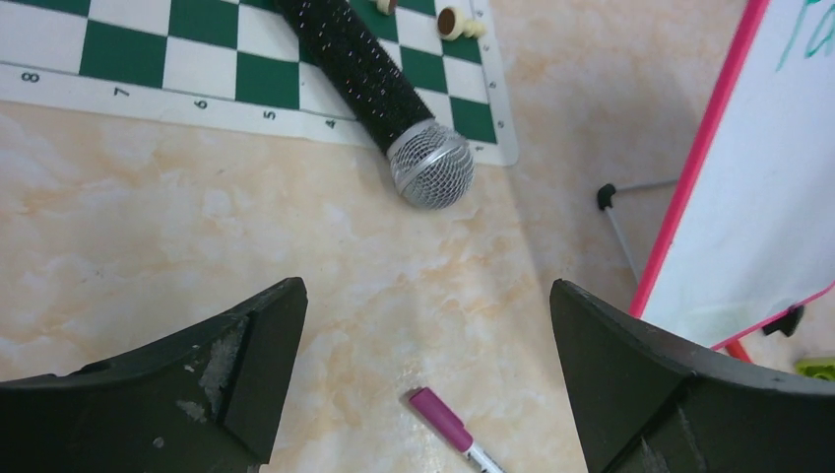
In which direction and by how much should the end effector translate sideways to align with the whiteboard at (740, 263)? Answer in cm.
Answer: right by 20.3cm
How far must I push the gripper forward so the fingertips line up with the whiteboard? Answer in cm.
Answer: 8.0cm
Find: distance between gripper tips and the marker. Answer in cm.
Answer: 10.7cm
